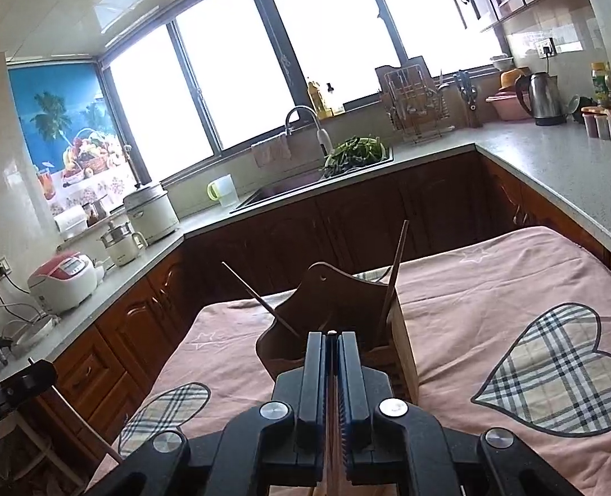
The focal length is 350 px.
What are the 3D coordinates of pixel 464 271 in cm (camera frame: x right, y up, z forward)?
(27.4, -4.0, 55.6)

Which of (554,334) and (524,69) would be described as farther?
(524,69)

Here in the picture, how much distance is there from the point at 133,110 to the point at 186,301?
161.5cm

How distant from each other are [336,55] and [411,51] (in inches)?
17.54

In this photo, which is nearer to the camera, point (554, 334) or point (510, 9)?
point (554, 334)

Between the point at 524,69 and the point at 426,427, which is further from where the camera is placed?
the point at 524,69

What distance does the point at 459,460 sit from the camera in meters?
0.061

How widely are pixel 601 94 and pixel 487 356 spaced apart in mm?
1103

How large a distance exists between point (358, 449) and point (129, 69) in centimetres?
280.2

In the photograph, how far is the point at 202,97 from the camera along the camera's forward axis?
83.11 inches

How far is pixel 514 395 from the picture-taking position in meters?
0.298

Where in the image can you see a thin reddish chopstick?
(331, 490)

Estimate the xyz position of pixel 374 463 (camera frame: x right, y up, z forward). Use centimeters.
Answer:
(1.5, -4.7, 6.4)

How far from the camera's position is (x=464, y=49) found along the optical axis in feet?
5.321

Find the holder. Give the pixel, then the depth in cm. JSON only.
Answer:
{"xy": [337, 316], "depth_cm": 36.4}

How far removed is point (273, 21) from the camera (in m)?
1.807

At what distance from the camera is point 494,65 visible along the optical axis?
1.536 metres

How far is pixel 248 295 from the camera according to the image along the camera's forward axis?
172.7cm

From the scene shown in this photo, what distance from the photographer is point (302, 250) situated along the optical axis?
5.124ft
